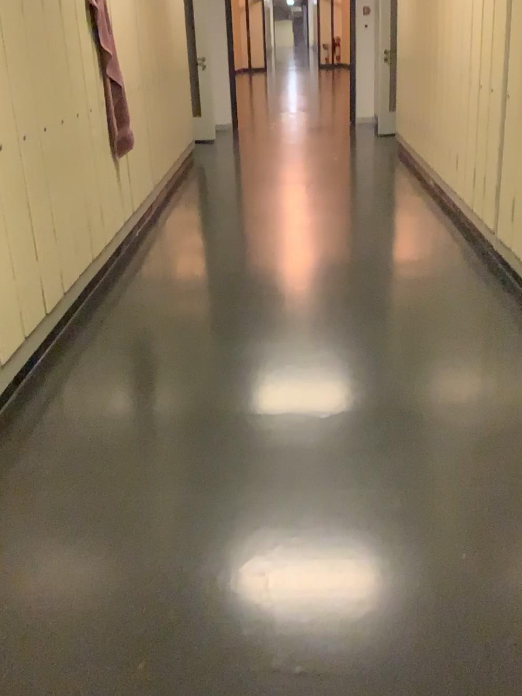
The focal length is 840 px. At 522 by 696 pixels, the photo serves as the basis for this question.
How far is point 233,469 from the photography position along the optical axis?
9.29ft

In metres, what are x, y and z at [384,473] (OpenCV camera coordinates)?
(0.41, 0.41, 2.76)

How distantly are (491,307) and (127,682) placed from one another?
295 cm

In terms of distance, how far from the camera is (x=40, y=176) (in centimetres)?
395

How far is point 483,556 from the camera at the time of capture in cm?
231

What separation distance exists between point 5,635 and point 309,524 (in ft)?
2.97

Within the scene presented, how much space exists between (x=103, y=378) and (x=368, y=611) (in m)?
1.87

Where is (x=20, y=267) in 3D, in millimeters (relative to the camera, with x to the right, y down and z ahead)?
(-1017, -339, 3591)

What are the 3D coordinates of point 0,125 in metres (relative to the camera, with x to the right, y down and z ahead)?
(-1.03, -0.88, 3.38)

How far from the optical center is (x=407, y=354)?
12.2 feet

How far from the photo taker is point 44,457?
9.75 feet

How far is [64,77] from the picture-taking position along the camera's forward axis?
4510 mm

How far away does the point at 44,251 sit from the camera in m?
3.98

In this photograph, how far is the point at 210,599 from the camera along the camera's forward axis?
7.20ft

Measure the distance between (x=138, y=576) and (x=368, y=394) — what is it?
4.46 ft

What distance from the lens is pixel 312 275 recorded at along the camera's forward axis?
4.92 m
